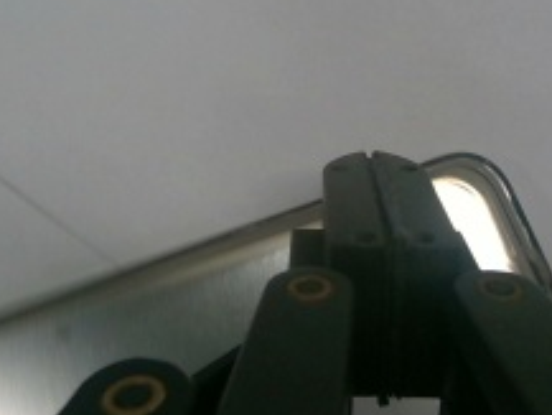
Query: What's the camera depth reading for the spot at pixel [454, 388], in centimeters? Digits only.
Result: 7.3
Query: Estimate depth: the spot at pixel [26, 393]. [centimeters] Digits only.
Result: 12.0
Query: Give me the range from the camera to the spot at pixel [174, 128]. [centimeters] Digits only.
Result: 12.8
Query: Estimate the distance that separates the spot at pixel [174, 128] and the spot at pixel [454, 388]. [centimeters] Digits only.
Result: 8.3
Query: Is the separation between the spot at pixel [39, 212] and the camera under 7 centimetres? Reply YES or NO.
Result: NO
Query: Could you estimate how far the spot at pixel [370, 108] is from the camera, in centimeters? Digits only.
Result: 12.4
Query: What distance is the spot at pixel [222, 3] from the camera at, in centimeters? Digits only.
Result: 13.3
